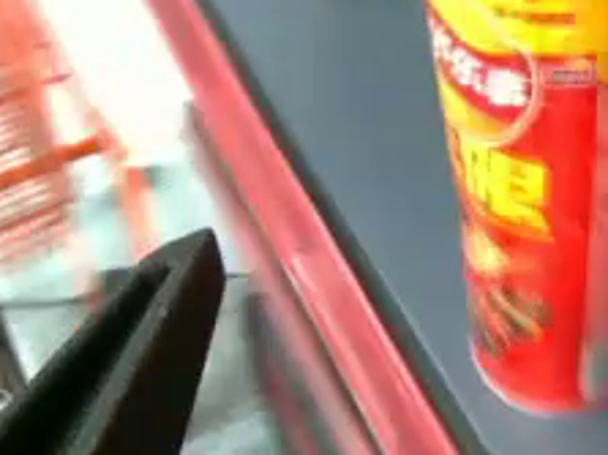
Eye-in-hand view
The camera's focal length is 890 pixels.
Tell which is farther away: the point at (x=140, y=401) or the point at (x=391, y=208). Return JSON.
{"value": "point at (x=391, y=208)"}
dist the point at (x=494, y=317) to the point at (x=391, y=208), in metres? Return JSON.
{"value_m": 0.118}
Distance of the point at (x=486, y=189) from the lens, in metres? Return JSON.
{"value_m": 0.248}
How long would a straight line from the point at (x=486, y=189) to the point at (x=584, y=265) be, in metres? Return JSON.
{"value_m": 0.041}
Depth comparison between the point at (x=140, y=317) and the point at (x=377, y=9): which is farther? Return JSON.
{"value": "point at (x=377, y=9)"}
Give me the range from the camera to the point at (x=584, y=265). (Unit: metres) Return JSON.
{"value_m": 0.259}
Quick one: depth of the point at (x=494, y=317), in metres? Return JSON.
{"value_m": 0.301}
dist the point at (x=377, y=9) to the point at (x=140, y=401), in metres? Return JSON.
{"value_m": 0.428}
